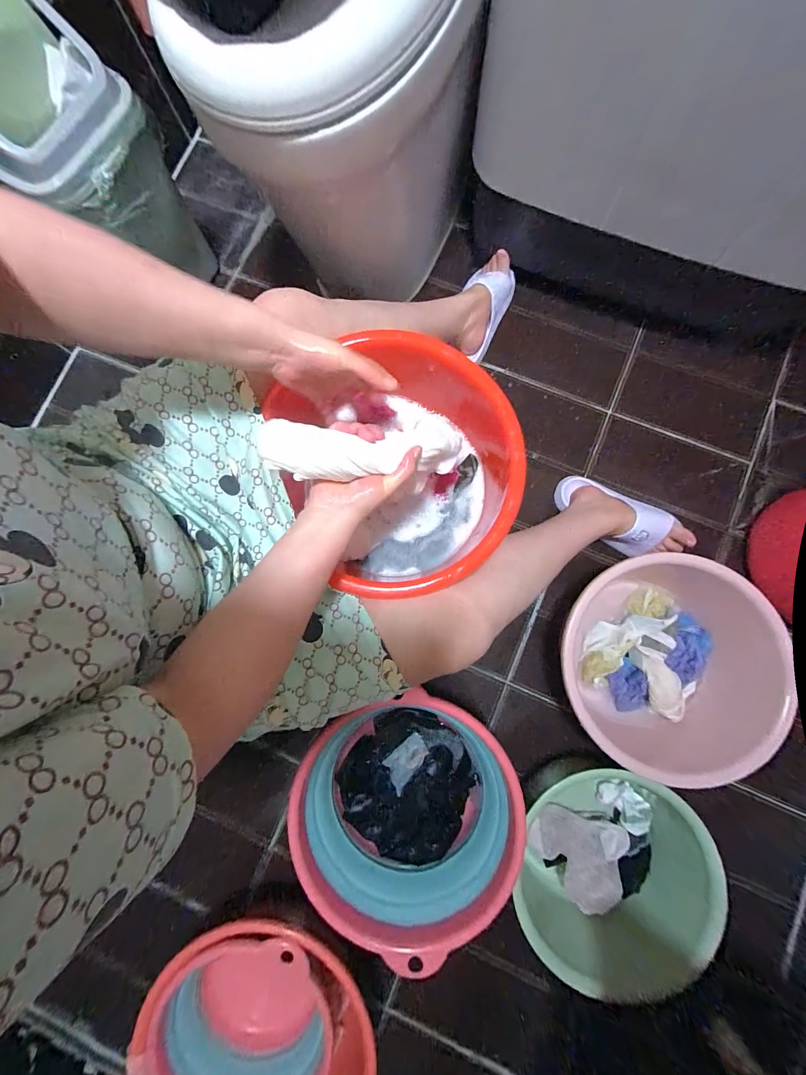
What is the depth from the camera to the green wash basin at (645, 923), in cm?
57.1
